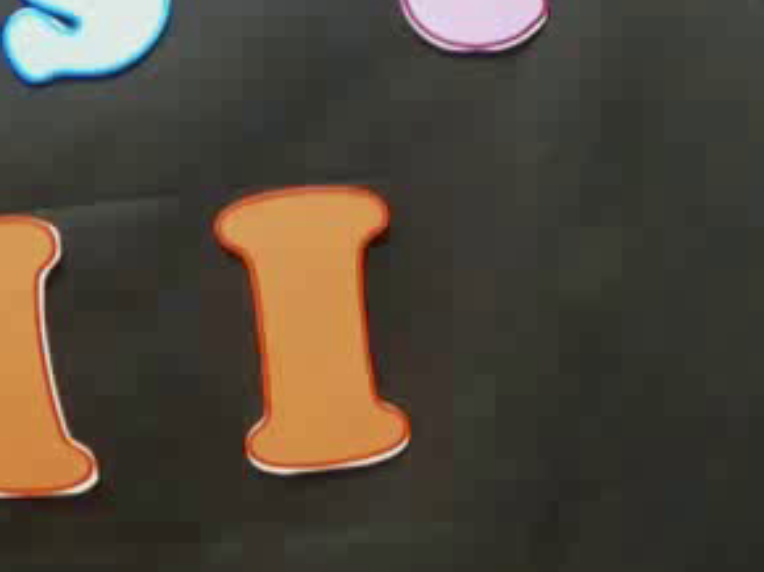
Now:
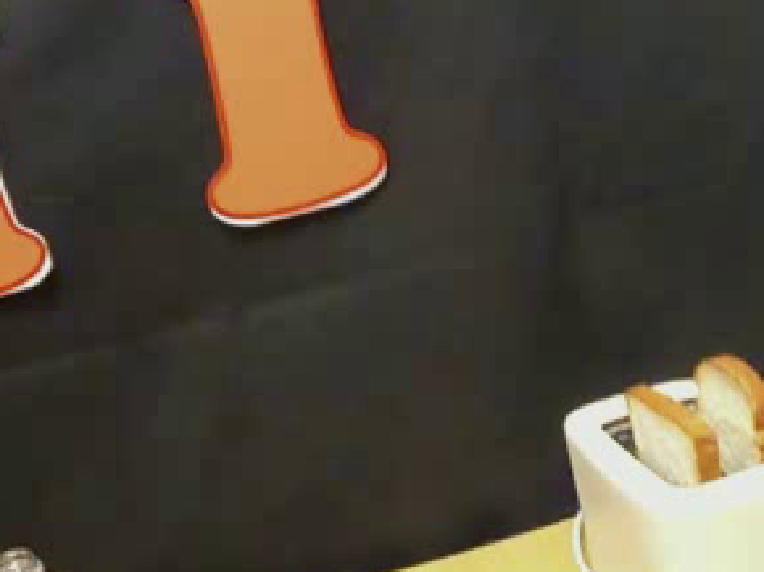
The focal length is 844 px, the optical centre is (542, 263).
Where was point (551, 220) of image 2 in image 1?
[551, 485]
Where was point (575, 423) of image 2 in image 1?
out of view
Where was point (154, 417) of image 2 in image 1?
out of view
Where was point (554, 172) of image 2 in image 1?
[559, 444]
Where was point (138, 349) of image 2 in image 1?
[169, 557]
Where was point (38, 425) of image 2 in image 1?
out of view
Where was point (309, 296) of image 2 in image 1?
[328, 532]
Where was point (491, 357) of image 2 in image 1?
out of view
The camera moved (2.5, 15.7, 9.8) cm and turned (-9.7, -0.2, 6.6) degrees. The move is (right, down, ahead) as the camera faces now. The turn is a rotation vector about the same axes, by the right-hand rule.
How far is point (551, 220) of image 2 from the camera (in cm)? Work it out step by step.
Match in image 1: (551, 485)
Lens distortion: too large to triangulate
Depth by eye ~ 78.4 cm
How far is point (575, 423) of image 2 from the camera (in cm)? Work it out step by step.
Match in image 1: out of view, so can't triangulate
Depth by eye ~ 59.7 cm
